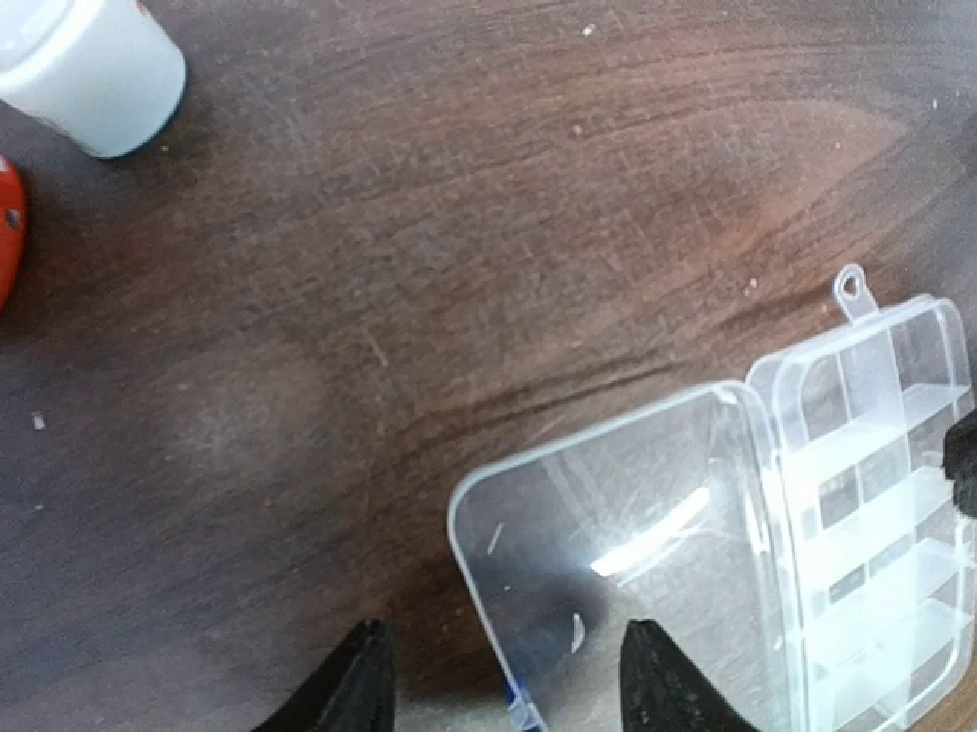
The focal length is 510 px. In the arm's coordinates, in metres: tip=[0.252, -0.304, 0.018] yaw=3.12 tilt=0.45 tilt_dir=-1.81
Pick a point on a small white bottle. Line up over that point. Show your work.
Small white bottle: at (119, 69)
Spot straight below the gripper: (503, 628)
Offset right in the image ≈ -0.077 m
Offset up in the image ≈ 0.112 m
Image right, in the arm's axes = (cos(yaw), sin(yaw)) = (cos(3.12), sin(3.12)) = (-1.000, 0.022)
Image up, in the arm's axes = (-sin(yaw), cos(yaw)) = (-0.022, -1.000)
Move = offset right × image right + offset up × image up = -0.077 × (-1.000, 0.022) + 0.112 × (-0.022, -1.000) = (0.075, -0.114) m
New position = tip + move = (0.252, -0.304) + (0.075, -0.114) = (0.327, -0.418) m
Length of the move = √(0.075² + (-0.114)²) = 0.136 m
Already lined up (within 0.02 m)? 0.136 ≥ 0.02, so no
